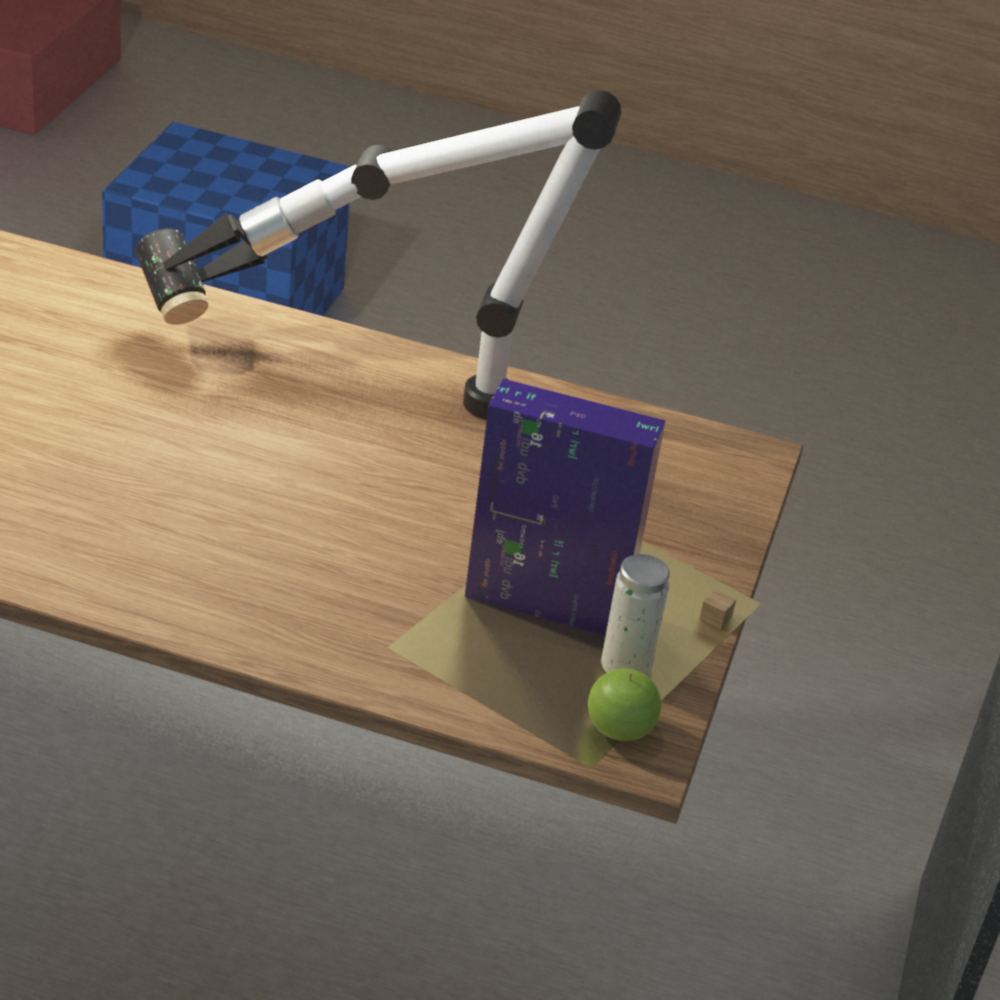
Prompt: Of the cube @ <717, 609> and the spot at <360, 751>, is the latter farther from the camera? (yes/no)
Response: yes

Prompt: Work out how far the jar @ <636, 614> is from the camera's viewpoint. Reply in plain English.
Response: The camera is 2.25 m from the jar @ <636, 614>.

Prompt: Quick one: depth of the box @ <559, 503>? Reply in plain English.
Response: The camera is 2.29 m from the box @ <559, 503>.

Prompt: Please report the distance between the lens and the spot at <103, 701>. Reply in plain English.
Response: Somewhere near 3.26 m.

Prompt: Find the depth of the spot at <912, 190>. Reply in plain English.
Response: Around 4.76 m.

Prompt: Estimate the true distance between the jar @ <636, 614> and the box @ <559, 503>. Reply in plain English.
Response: Approximately 0.15 m.

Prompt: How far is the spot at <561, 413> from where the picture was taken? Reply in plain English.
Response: 2.24 m.

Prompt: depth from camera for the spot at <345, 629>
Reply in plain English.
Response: It's about 2.34 m away.

